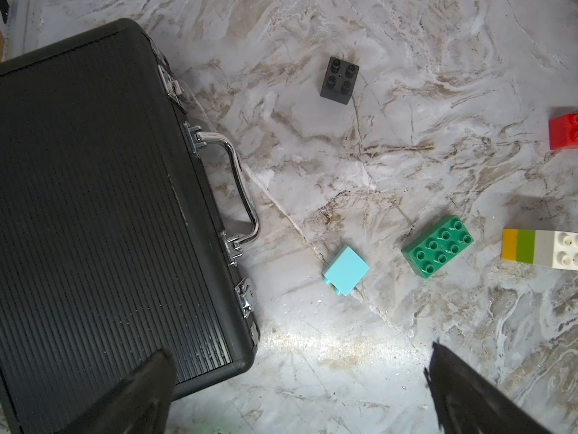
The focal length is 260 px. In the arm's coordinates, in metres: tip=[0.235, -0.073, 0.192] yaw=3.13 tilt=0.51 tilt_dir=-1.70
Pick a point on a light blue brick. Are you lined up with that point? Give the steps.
Light blue brick: at (347, 269)
Going straight down, the gripper lands at: (290, 270)
Offset right in the image ≈ 0.059 m
Offset up in the image ≈ 0.003 m
Image right, in the arm's axes = (cos(yaw), sin(yaw)) = (cos(3.13), sin(3.13)) = (-1.000, 0.012)
Image up, in the arm's axes = (-sin(yaw), cos(yaw)) = (-0.012, -1.000)
Move = offset right × image right + offset up × image up = 0.059 × (-1.000, 0.012) + 0.003 × (-0.012, -1.000) = (-0.059, -0.002) m
New position = tip + move = (0.235, -0.073) + (-0.059, -0.002) = (0.176, -0.075) m
Distance to move = √((-0.059)² + (-0.002)²) = 0.059 m
Lined up (within 0.02 m)? 0.059 ≥ 0.02, so no
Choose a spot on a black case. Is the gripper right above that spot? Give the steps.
Black case: at (93, 251)
Going straight down, the gripper lands at: (290, 270)
Offset right in the image ≈ -0.162 m
Offset up in the image ≈ 0.027 m
Image right, in the arm's axes = (cos(yaw), sin(yaw)) = (cos(3.13), sin(3.13)) = (-1.000, 0.012)
Image up, in the arm's axes = (-sin(yaw), cos(yaw)) = (-0.012, -1.000)
Move = offset right × image right + offset up × image up = -0.162 × (-1.000, 0.012) + 0.027 × (-0.012, -1.000) = (0.162, -0.029) m
New position = tip + move = (0.235, -0.073) + (0.162, -0.029) = (0.397, -0.102) m
Distance to move = √(0.162² + (-0.029)²) = 0.165 m
Lined up (within 0.02 m)? 0.165 ≥ 0.02, so no
